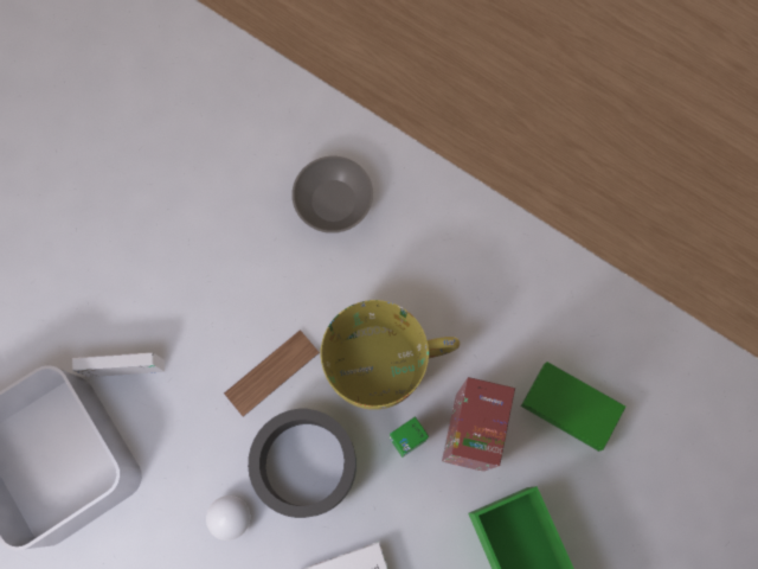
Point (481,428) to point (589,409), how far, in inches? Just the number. 6.1
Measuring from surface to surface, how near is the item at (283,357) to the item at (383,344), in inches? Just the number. 0.6
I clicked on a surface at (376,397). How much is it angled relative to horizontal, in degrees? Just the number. 0
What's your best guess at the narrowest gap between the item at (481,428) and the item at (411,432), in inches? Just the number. 0.7
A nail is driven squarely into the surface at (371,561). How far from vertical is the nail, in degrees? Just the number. 0
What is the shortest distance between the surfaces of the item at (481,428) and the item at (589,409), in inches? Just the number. 0.9
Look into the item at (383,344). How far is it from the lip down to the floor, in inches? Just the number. 3.0
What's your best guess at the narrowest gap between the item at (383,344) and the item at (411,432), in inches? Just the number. 0.7
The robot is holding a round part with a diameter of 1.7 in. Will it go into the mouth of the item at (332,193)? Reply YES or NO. YES
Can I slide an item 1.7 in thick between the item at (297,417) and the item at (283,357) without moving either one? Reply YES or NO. NO
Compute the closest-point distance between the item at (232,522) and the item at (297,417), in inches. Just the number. 0.6
